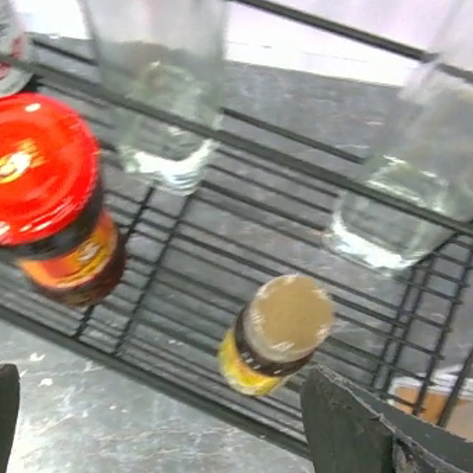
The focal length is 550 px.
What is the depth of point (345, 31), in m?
0.273
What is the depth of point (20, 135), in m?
0.227
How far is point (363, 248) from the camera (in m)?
0.325
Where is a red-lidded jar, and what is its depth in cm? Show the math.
Location: (21, 160)
Endpoints: (1, 246), (93, 138)
Span in the image = √((93 - 1)² + (246 - 138)²) = 142 px
Real span ≈ 5.9 cm
Distance from the camera = focal length × real span / span in the image = 550 × 5.9 / 142 = 22.9 cm
